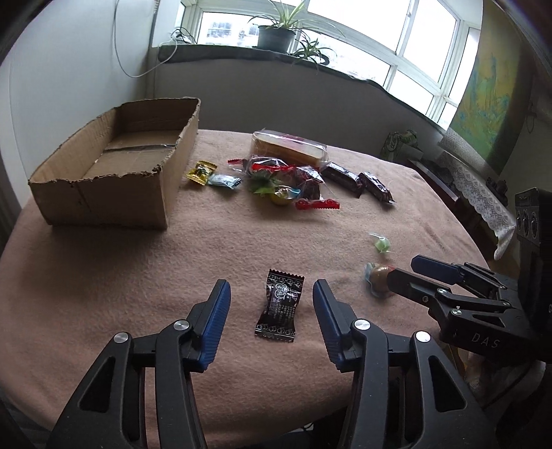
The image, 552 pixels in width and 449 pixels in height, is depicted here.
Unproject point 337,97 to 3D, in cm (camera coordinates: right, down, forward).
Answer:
(27.0, -54.9, 72.8)

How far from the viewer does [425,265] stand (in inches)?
6.70

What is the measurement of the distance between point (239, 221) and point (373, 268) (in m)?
0.14

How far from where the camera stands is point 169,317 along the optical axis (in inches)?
5.00

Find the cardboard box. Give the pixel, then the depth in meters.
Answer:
(114, 165), 0.225 meters

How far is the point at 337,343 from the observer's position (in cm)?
7.1

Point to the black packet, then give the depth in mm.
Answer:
(280, 305), 145 mm

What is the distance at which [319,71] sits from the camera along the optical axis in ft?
2.10

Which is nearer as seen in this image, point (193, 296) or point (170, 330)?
point (170, 330)

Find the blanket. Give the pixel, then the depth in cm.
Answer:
(241, 249), 18.4 cm

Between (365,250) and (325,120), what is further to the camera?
(325,120)

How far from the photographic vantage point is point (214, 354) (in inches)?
2.99

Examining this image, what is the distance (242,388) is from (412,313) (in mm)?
176

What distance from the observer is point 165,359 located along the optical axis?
56mm

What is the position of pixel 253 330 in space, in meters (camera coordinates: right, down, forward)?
(-0.013, 0.070, 0.137)

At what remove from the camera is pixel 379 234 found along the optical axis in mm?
246

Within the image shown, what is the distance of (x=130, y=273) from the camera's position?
0.459 ft

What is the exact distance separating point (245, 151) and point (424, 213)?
1.148ft

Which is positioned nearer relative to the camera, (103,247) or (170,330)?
(170,330)

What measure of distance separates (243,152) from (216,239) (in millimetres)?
187
